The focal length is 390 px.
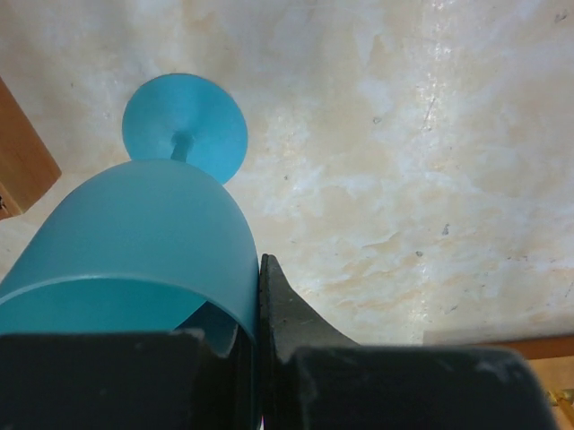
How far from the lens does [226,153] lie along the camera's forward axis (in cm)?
23.3

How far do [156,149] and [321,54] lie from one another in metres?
0.11

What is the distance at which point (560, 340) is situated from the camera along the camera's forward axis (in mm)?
338

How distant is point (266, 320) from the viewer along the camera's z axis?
0.286 feet

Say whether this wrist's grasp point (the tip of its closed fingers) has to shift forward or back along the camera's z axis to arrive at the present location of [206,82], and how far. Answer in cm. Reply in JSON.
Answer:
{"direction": "forward", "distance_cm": 6.3}

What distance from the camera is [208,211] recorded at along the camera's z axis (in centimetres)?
11.2

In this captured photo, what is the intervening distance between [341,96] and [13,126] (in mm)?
186

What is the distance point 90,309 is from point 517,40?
0.24m

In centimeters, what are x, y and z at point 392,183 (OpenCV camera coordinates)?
(6.7, -2.0, 25.4)

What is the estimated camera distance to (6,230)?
0.26 m

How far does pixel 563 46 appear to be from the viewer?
213 millimetres

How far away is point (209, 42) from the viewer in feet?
0.66

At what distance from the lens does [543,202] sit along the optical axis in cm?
26.7

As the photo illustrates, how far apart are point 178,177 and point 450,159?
0.613 feet

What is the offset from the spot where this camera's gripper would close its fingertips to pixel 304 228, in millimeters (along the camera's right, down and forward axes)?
(23, -10, 122)

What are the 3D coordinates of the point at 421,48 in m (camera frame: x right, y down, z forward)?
(0.071, -0.088, 0.210)

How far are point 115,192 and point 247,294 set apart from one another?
0.05 meters

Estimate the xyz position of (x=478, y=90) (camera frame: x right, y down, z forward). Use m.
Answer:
(0.107, -0.070, 0.224)

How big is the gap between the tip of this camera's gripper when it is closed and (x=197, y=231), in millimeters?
50

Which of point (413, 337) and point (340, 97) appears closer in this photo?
point (340, 97)

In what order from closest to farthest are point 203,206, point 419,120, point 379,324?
point 203,206
point 419,120
point 379,324

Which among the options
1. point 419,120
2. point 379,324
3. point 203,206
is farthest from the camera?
point 379,324

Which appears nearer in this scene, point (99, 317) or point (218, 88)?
point (99, 317)

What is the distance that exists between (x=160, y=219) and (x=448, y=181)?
0.21 meters

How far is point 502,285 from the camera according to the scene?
307 mm

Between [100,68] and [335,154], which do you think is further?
[335,154]

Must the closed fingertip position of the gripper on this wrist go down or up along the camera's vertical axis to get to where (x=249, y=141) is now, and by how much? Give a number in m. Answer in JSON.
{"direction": "up", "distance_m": 0.064}
